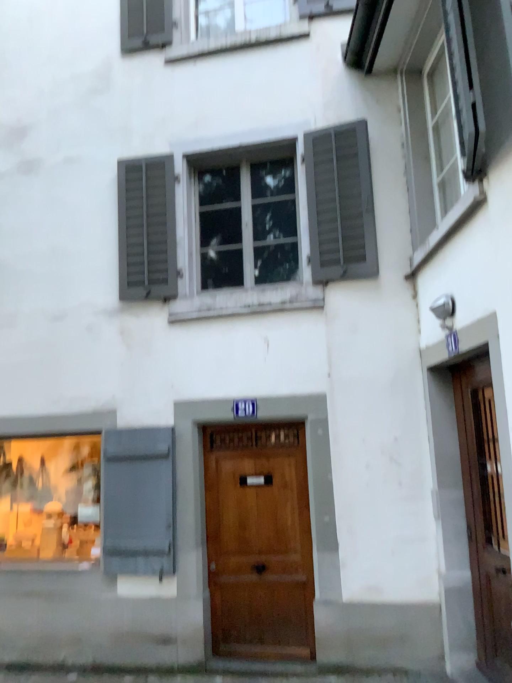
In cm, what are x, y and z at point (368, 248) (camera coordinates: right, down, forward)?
(95, -72, 480)

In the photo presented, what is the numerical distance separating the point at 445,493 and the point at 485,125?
8.87 ft

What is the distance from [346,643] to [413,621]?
544mm

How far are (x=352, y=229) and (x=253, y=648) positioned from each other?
355 centimetres

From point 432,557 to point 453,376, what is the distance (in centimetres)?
140

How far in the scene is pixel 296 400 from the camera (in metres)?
4.82

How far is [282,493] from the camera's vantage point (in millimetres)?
4891

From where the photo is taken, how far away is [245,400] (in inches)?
191

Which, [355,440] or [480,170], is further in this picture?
[355,440]

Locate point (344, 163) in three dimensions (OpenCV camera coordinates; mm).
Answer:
(769, -1478, 4926)

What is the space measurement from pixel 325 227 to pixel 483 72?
1962mm

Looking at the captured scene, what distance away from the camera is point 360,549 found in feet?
14.8

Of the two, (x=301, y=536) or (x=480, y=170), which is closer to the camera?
(x=480, y=170)

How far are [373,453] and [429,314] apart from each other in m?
1.20

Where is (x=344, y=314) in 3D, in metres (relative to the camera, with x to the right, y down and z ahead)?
(0.75, -0.16, 4.78)

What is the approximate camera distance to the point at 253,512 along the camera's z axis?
490cm

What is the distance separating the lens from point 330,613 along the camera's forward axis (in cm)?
450

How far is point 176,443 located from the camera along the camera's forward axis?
16.4 ft

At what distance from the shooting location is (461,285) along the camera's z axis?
365 cm

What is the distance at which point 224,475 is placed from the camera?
16.4 feet
